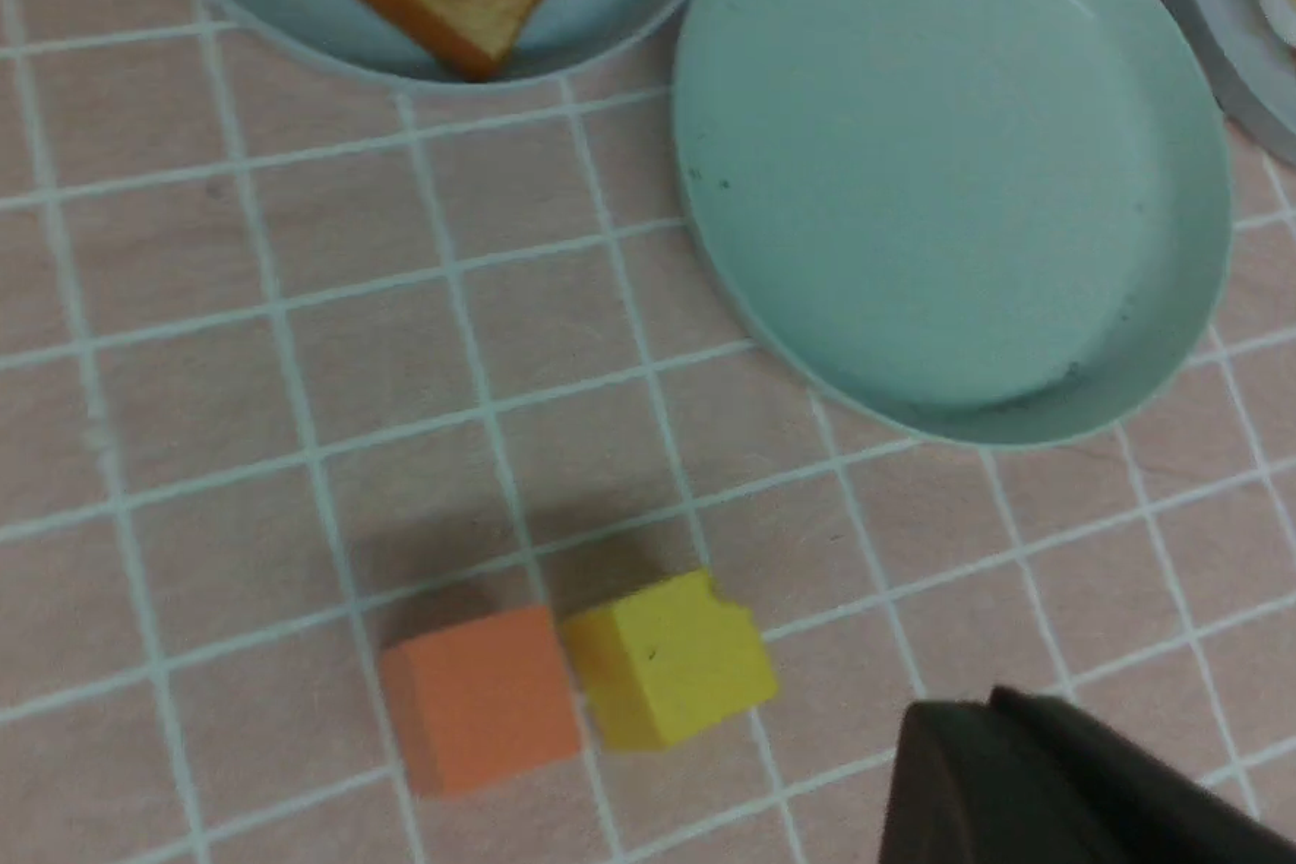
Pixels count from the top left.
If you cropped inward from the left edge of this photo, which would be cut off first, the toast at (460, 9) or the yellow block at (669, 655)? The toast
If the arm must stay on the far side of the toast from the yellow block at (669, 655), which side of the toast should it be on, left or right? Left
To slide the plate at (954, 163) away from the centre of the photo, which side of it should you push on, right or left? Left
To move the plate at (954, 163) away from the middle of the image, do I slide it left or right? Right
